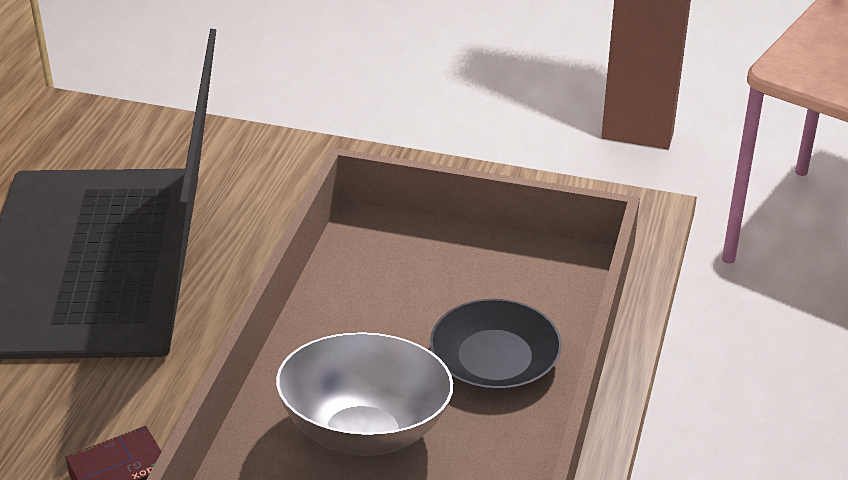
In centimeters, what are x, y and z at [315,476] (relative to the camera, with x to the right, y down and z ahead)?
(-11.5, 25.0, 155.1)

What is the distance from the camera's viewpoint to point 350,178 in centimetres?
190.1

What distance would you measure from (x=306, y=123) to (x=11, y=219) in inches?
65.36

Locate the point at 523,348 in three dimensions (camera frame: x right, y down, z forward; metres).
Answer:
(0.115, 0.126, 1.699)

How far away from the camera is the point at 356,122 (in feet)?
11.498

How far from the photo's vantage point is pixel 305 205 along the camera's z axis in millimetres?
1799

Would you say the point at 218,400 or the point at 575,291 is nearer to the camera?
the point at 218,400

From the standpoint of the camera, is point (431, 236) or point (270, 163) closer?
point (431, 236)

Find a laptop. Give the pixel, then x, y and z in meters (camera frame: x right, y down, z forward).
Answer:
(97,255), at (-0.405, 0.019, 1.822)

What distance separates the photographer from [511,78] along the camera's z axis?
3657 mm

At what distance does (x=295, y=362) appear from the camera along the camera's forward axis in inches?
62.78

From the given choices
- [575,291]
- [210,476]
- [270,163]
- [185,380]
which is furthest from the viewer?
[270,163]

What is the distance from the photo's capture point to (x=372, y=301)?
69.66 inches

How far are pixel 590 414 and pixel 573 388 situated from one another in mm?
45

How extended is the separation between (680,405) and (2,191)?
138.0cm

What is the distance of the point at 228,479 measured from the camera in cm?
154.7

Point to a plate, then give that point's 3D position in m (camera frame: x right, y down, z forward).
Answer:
(496,343), at (0.084, 0.120, 1.706)

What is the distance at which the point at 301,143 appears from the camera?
2.032m

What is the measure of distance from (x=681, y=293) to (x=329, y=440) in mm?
1652
